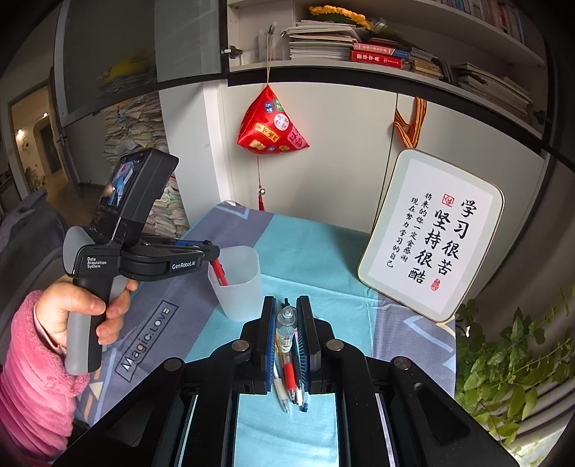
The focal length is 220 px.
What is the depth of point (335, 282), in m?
0.379
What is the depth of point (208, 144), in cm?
65.1
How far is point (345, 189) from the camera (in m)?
0.645
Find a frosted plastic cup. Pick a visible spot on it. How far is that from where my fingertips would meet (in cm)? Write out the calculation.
Where the fingertips would meet: pixel (287, 306), depth ≈ 12.9 cm
Frosted plastic cup: pixel (240, 299), depth ≈ 28.1 cm
Forward = object depth − fingertip depth = 28.1 − 12.9 = 15.2 cm
Right of the fingertips ≈ -6.0 cm
Down from the fingertips ≈ 3.4 cm
Total distance = √(forward² + right² + down²) = √(15.2² + (-6.0)² + 3.4²) = 16.7 cm
